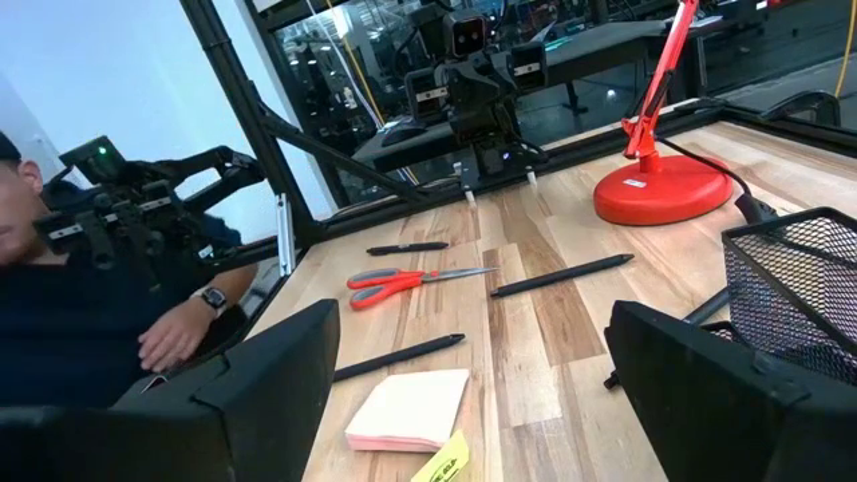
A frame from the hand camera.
Q1. How far from the tips of my gripper is the scissors @ column 379, row 283? Answer in mm. Answer in a sentence.
A1. The gap is 444 mm.

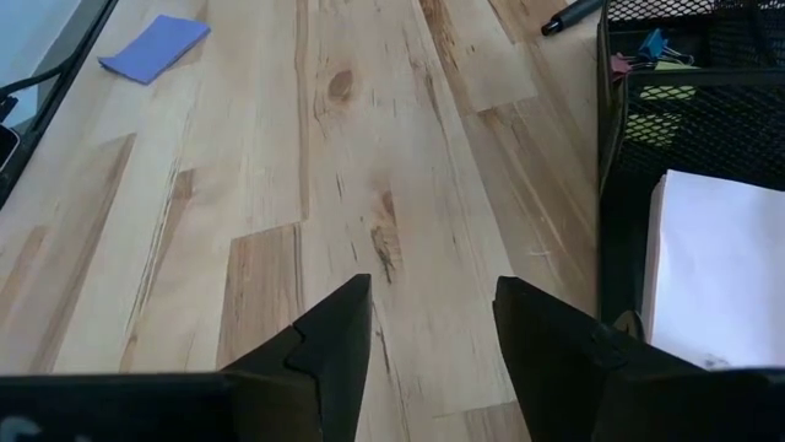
Q2. How far from the tips of my gripper is the organizer @ column 691, row 120? Answer in mm. Answer in a sentence.
A2. The gap is 108 mm.

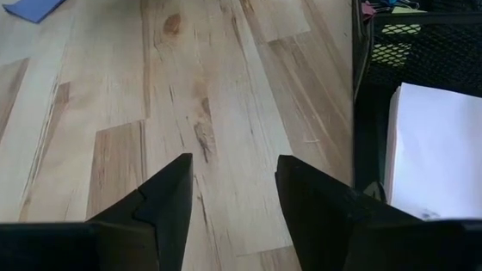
Q3. How far from the tips of my gripper is the organizer @ column 417, row 47? Answer in mm. Answer in a sentence.
A3. The gap is 109 mm.

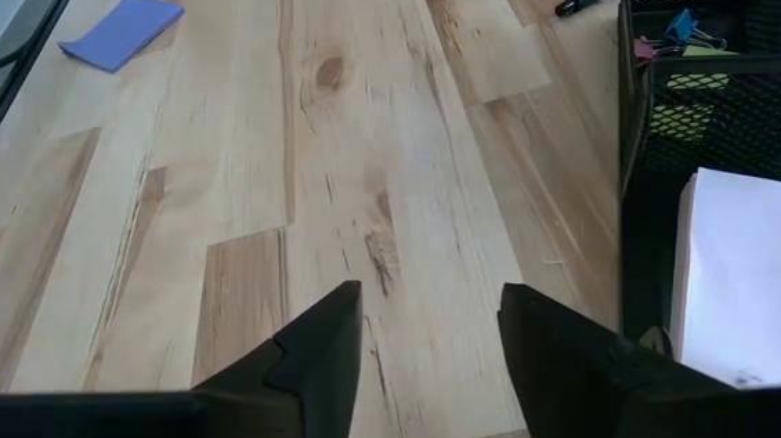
Q4. How far from the tips of my gripper is the organizer @ column 725, row 112? Answer in mm. Answer in a sentence.
A4. The gap is 108 mm.

